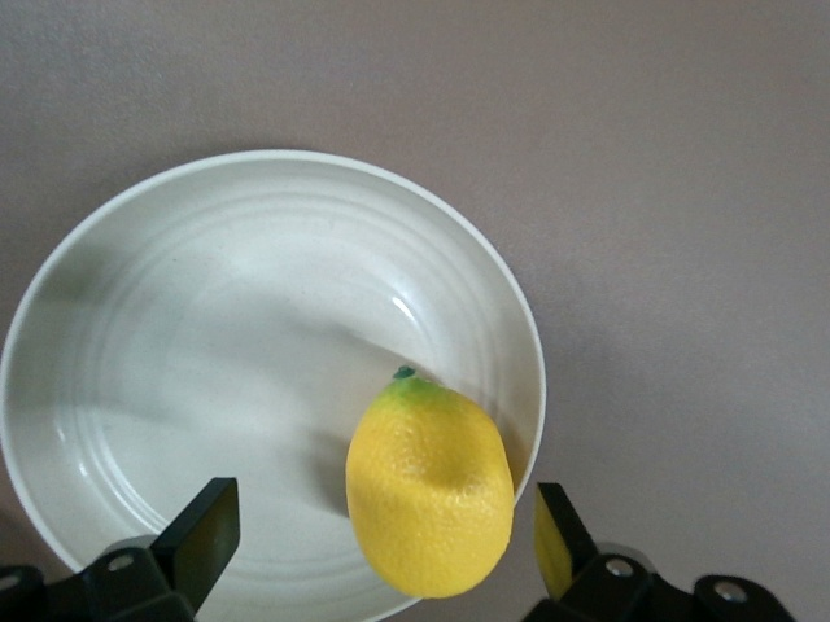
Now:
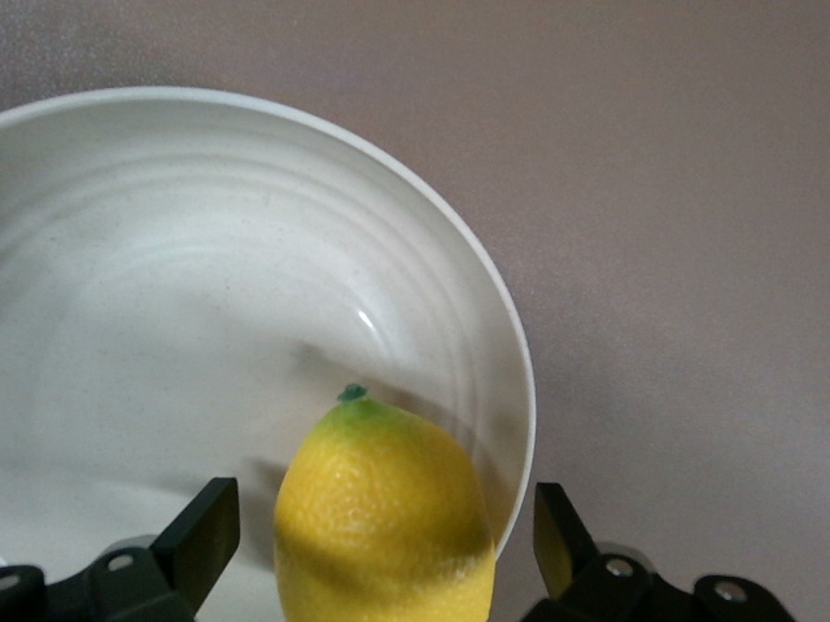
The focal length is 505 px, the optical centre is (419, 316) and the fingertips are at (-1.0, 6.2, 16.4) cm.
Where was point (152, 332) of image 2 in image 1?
[247, 328]
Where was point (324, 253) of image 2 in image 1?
[376, 263]
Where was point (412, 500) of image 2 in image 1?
[452, 451]
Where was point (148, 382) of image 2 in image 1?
[244, 367]
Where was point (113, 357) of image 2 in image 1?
[218, 347]
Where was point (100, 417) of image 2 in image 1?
[209, 393]
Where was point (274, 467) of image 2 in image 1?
[340, 430]
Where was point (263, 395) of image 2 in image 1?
[331, 376]
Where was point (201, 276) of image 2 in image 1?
[283, 284]
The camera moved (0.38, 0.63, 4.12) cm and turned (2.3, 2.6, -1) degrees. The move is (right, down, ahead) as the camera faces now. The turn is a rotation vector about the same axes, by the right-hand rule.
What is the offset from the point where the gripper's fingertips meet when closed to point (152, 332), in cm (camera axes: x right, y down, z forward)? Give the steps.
Match in image 1: (247, 328)
Lens distortion: small
Corrected for the turn = (247, 328) rotated by (-2.3, -2.6, 1) degrees = (220, 345)
Parallax in x = 220 - 152 = 68 px
Pixels from centre = 220 - 419 = -199 px
Depth = (focal length * move right - pixels from centre * move ahead) / parallax = (505 * 0.38 - (-199) * 4.12) / 68 = (191.9 - (-819.88)) / 68 = 1011.78 / 68 = 14.9 cm
Right of the camera = (x - centre x) * depth / focal length = (152 - 419) * 14.9 / 505 = -7.9 cm
Down from the camera = (y - centre y) * depth / focal length = (332 - 316) * 14.9 / 505 = 0.5 cm
Offset = (right, down, depth) - fingertips = (-7.9, 0.5, 14.9) - (-1.0, 6.2, 16.4) = (-6.9, -5.7, -1.5) cm
Between the fingers? no
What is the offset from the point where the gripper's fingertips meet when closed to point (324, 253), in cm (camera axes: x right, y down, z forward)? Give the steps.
Match in image 1: (376, 263)
Lens distortion: small
Corrected for the turn = (376, 263) rotated by (-2.3, -2.6, 1) degrees = (354, 282)
Parallax in x = 354 - 324 = 30 px
Pixels from centre = 354 - 419 = -65 px
Depth = (focal length * move right - pixels from centre * move ahead) / parallax = (505 * 0.38 - (-65) * 4.12) / 30 = (191.9 - (-267.8)) / 30 = 459.7 / 30 = 15.3 cm
Right of the camera = (x - centre x) * depth / focal length = (324 - 419) * 15.3 / 505 = -2.9 cm
Down from the camera = (y - centre y) * depth / focal length = (253 - 316) * 15.3 / 505 = -1.9 cm
Offset = (right, down, depth) - fingertips = (-2.9, -1.9, 15.3) - (-1.0, 6.2, 16.4) = (-1.9, -8.1, -1.1) cm
Between the fingers? no
